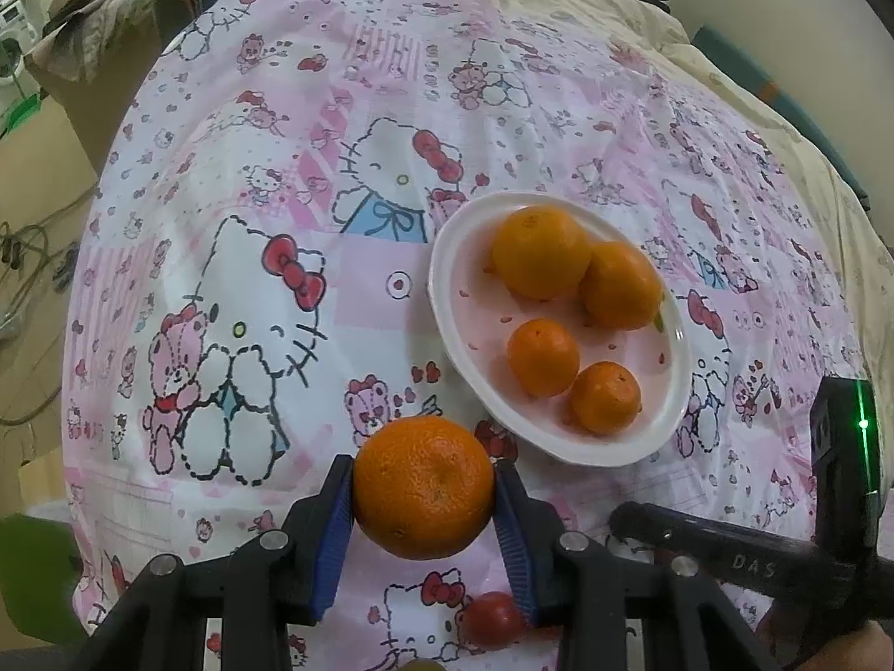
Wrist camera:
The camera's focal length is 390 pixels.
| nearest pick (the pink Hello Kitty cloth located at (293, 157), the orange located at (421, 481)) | The orange |
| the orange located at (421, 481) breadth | 4.0 centimetres |
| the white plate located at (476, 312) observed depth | 22.9 centimetres |
